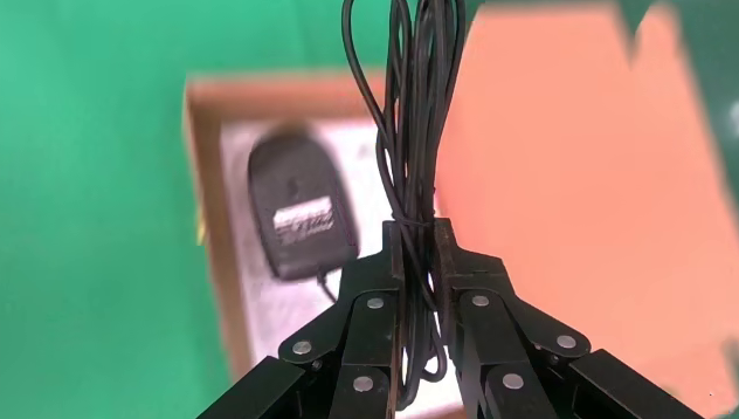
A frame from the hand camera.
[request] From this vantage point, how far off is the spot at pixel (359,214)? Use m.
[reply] 0.35 m
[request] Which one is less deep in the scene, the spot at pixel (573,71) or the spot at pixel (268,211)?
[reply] the spot at pixel (268,211)
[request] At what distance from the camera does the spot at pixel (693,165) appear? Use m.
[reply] 0.41 m
